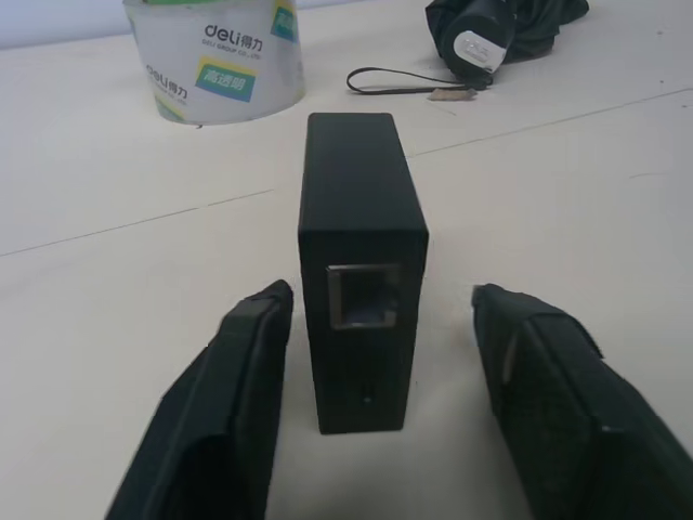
<question>Is the point at (340, 250) less than 3 centimeters from the camera? Return a boolean.</question>
<answer>false</answer>
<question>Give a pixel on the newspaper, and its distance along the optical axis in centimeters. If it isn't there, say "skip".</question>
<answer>skip</answer>
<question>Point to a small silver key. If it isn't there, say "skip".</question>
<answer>skip</answer>
<question>Let me check the distance from the point at (455, 86) to the point at (271, 111).</question>
<answer>11.2 centimeters</answer>
<question>Report the depth value at the small black box. If it isn't there, say "skip".</question>
<answer>7.3 centimeters</answer>
